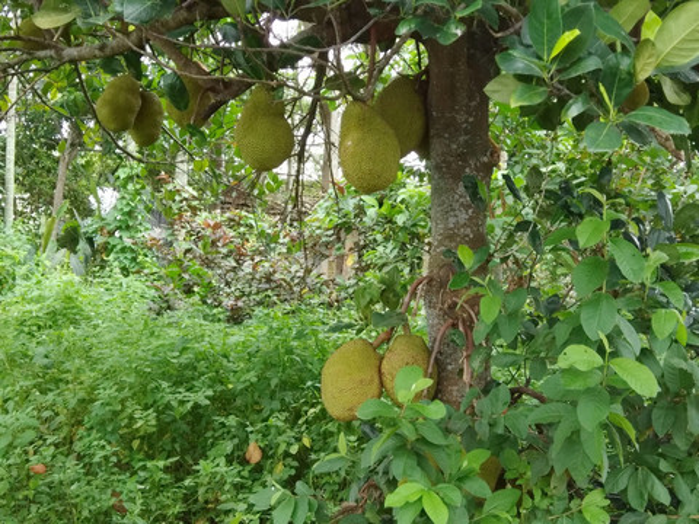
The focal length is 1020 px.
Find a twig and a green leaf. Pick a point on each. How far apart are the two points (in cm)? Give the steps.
Twig: pixel (439, 344), depth ~ 373.6 cm
Green leaf: pixel (658, 120), depth ~ 259.7 cm
Difference in the image plane ~ 81.0 cm
Depth difference = 373.6 - 259.7 = 113.9 cm
Straight-line distance = sqrt(difference in the image plane**2 + depth difference**2) = sqrt(81.0**2 + 113.9**2) = 139.8 cm
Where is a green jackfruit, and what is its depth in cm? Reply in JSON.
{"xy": [367, 149], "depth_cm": 376.7}
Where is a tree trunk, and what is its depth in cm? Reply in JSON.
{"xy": [449, 189], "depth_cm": 396.5}
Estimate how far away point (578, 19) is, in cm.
267.0
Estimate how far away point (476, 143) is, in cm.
397.4
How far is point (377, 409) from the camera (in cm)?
299.2
